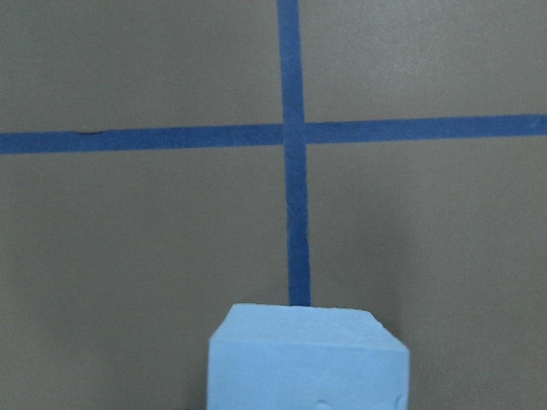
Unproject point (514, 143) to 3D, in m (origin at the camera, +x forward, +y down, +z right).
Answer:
(0.179, -0.028, 0.110)

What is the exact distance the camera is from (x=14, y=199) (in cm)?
18.4

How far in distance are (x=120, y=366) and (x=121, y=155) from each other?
0.096 m

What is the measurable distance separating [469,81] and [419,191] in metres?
0.056

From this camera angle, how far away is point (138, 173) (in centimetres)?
18.3

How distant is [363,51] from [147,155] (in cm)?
11.2

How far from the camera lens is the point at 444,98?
18.1 centimetres

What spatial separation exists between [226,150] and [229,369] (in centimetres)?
9.9

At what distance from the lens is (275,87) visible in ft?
0.603

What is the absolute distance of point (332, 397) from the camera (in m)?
0.116

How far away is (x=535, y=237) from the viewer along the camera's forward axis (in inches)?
6.93

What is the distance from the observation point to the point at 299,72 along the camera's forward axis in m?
0.184

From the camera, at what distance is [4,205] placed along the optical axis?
0.184m

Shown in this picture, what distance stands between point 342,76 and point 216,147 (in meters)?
0.067

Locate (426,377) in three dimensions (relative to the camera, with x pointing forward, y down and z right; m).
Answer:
(0.173, 0.077, 0.067)

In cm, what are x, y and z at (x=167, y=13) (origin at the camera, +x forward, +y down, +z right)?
(18.8, -9.1, -5.0)

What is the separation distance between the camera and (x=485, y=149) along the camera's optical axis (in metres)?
0.179

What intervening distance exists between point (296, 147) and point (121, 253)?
94 mm
